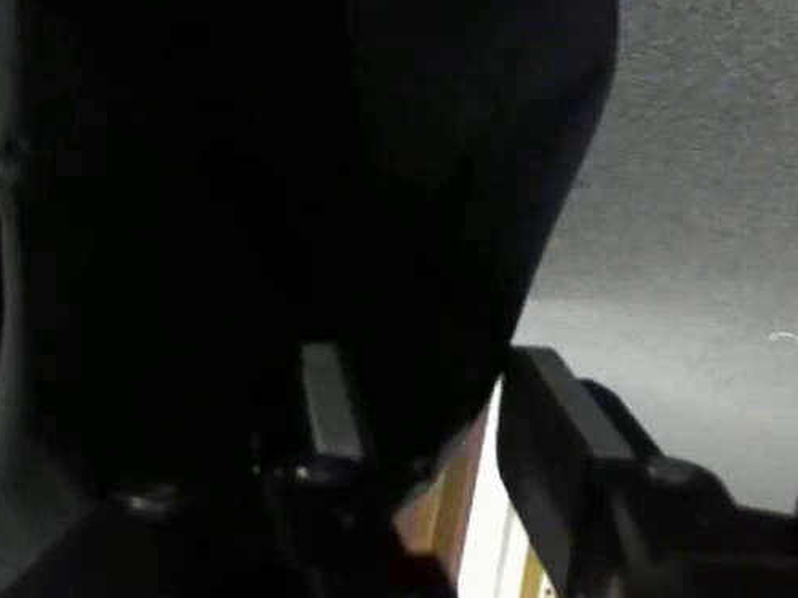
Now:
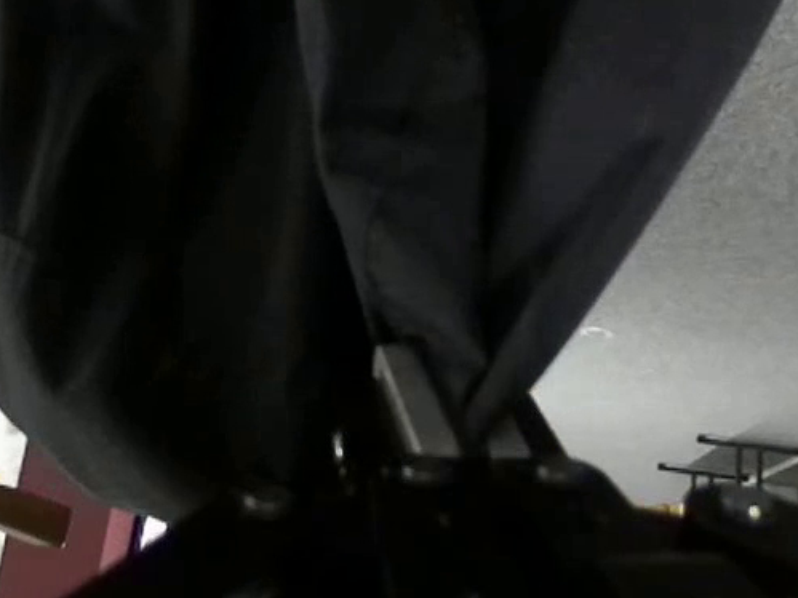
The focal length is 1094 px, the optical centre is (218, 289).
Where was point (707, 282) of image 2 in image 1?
out of view
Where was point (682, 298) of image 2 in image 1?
out of view
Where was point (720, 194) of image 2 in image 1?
out of view
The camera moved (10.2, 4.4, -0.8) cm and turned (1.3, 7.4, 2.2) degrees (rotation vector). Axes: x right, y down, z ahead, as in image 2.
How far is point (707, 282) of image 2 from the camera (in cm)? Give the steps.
Match in image 1: out of view, so can't triangulate
Depth ~ 412.9 cm
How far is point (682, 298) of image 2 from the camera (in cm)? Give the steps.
Match in image 1: out of view, so can't triangulate
Depth ~ 433.3 cm
